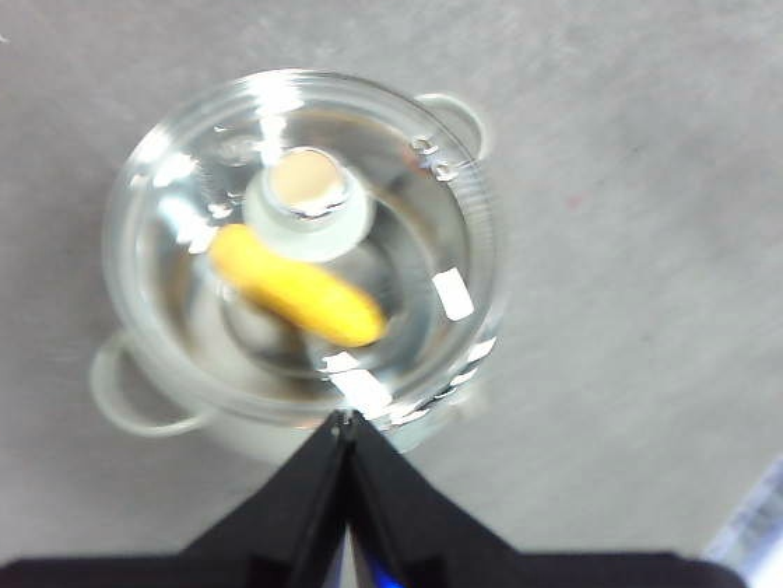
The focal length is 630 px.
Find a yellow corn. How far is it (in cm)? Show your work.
Position in the image: (297, 286)
Edge pixels: (212, 239), (378, 337)
Span in the image = sqrt((378 - 212)**2 + (337 - 239)**2) = 193 px
Real span ~ 13.5 cm
Distance from the camera = focal length * real span / span in the image = 630 * 13.5 / 193 = 44.1 cm
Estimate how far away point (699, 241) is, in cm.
55.5
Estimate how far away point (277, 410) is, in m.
0.35
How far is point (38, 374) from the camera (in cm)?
49.6
